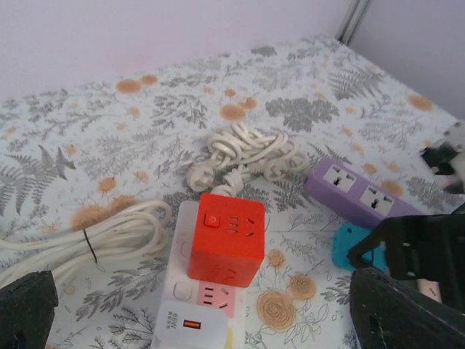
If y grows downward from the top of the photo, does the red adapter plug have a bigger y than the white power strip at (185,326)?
no
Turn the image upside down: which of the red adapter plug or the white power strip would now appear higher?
the white power strip
